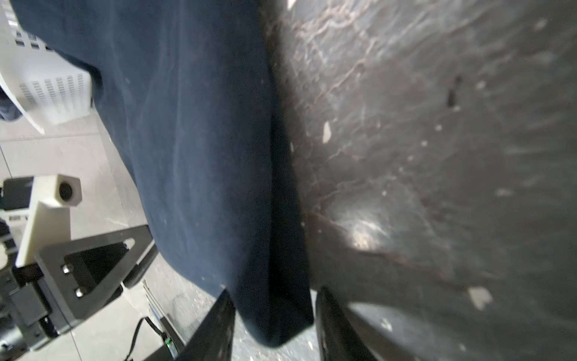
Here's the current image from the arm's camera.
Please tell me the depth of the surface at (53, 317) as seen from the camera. Approx. 0.161 meters
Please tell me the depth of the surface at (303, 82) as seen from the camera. Approx. 0.075 meters
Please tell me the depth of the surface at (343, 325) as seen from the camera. Approx. 0.069 meters
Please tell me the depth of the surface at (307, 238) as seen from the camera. Approx. 0.093 meters
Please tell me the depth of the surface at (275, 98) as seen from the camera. Approx. 0.082 meters
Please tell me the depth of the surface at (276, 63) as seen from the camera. Approx. 0.080 meters
